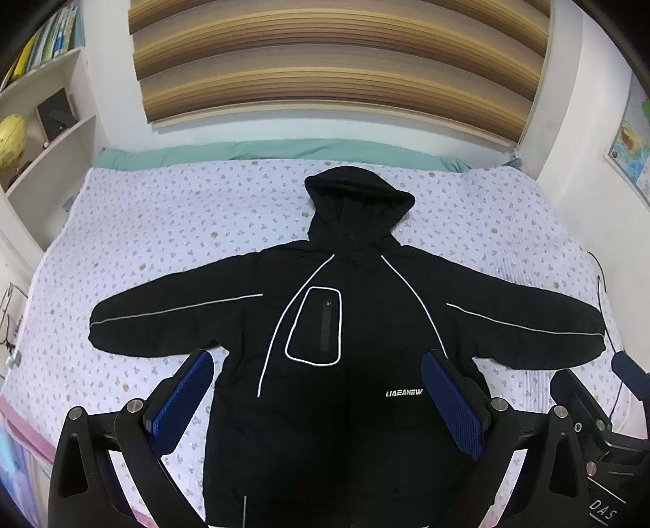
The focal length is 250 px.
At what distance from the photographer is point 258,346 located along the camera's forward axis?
46.4 cm

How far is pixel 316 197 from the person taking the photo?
2.041 feet

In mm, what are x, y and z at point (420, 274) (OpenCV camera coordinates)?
(239, -4, 558)

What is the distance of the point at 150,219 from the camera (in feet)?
2.139

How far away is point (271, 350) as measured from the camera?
0.461 metres

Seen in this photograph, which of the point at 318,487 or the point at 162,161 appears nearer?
the point at 318,487

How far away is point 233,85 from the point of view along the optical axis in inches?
22.74

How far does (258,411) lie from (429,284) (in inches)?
17.74

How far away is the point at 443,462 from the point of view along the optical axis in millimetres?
318

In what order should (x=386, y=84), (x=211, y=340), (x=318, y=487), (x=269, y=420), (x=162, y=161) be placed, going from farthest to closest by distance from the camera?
(x=162, y=161), (x=386, y=84), (x=211, y=340), (x=269, y=420), (x=318, y=487)

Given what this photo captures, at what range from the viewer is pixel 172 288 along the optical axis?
52.5 cm

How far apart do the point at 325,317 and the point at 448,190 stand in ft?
1.869

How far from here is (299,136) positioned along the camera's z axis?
78.4cm

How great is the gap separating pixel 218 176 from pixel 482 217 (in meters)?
0.846

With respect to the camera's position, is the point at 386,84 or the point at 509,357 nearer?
the point at 509,357

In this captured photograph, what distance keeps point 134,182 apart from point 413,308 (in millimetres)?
1018

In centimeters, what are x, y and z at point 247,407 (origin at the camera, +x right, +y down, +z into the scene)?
(-12.8, 23.4, 39.0)

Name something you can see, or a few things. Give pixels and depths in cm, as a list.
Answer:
- jacket (336, 349): 47.5 cm
- bed (162, 227): 63.3 cm
- outlined chest pocket (317, 325): 50.2 cm
